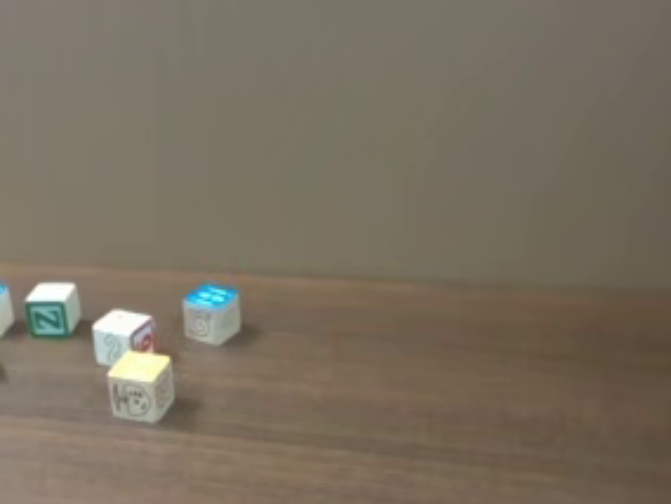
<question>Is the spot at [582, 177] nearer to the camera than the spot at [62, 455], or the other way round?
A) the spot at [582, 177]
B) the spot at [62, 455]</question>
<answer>B</answer>
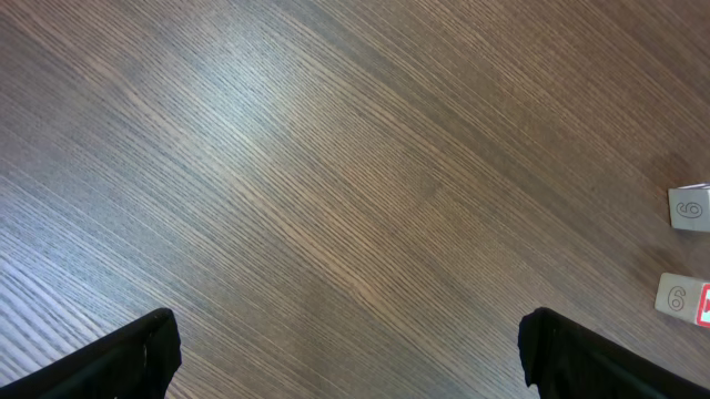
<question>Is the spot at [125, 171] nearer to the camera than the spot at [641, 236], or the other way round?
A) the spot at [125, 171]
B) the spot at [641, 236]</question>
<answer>A</answer>
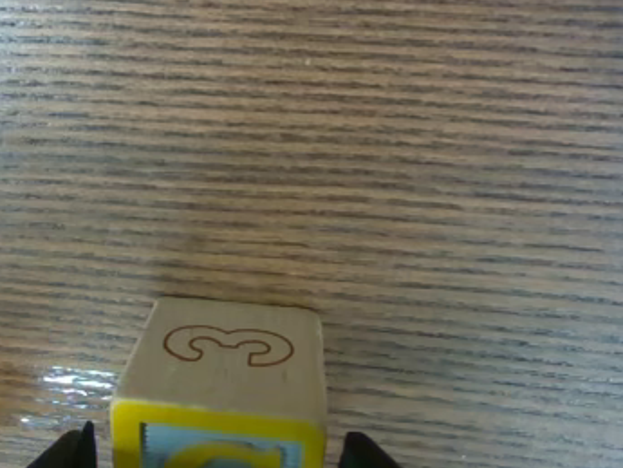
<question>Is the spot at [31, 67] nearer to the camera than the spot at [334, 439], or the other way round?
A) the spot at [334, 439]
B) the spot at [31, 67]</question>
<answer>B</answer>
